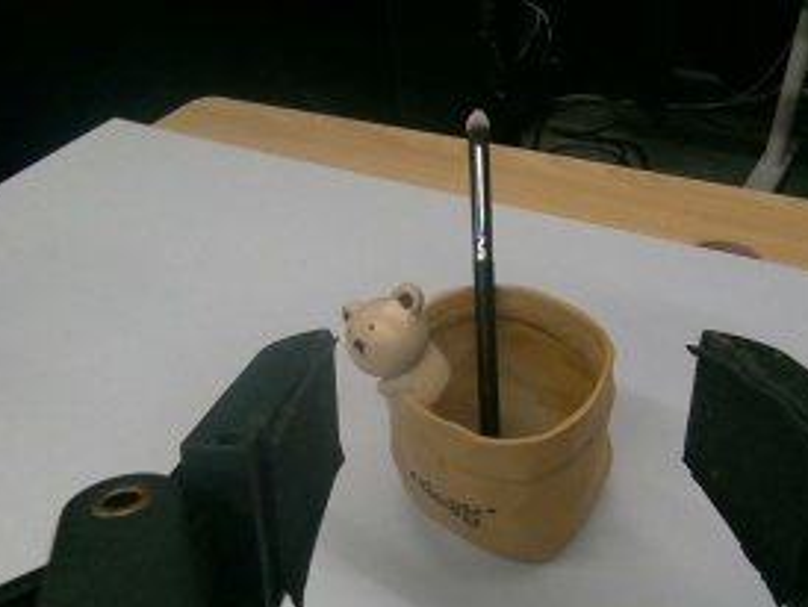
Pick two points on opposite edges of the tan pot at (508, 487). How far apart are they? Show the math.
Physical size: about 9.3 cm
Edge pixels: (459, 536), (554, 298)
Apparent size = sqrt((554 - 459)^2 + (536 - 298)^2) = 256 px
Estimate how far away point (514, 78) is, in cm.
175.4
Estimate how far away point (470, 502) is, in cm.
21.5
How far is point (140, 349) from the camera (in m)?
0.36
